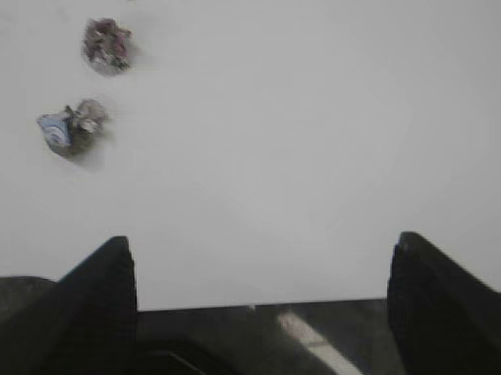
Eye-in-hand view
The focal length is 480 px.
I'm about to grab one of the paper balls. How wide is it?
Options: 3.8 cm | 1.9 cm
3.8 cm
